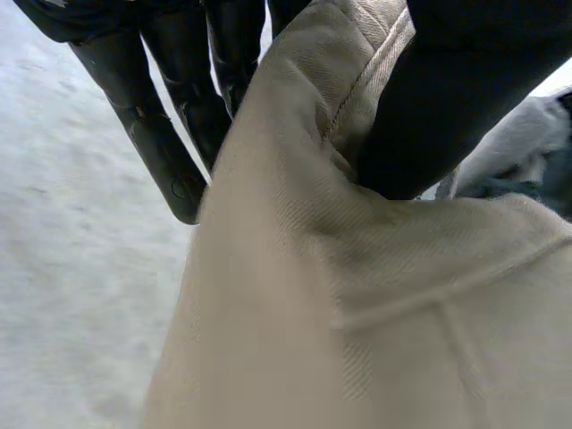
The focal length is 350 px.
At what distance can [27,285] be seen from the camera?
0.458 metres

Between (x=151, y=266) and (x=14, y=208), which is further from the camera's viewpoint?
(x=151, y=266)

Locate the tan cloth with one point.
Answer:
(357, 295)

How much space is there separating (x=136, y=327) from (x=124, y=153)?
28.6 centimetres

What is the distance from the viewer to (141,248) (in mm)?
562

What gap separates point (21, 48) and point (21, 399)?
0.503m

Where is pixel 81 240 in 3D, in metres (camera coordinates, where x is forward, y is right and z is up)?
(0.513, -0.302, -0.034)

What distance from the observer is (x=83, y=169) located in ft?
1.777

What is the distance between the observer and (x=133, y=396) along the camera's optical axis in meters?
0.497

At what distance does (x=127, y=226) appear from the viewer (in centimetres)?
55.8

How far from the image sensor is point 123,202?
0.566m

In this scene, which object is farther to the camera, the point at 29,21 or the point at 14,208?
the point at 29,21

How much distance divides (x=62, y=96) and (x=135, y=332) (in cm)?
39.0

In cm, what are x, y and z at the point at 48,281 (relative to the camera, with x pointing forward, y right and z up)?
(47.3, -32.4, -8.7)

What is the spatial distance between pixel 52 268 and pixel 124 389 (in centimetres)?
19.7

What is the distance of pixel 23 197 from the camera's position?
1.583 ft

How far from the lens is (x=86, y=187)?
53.7 centimetres
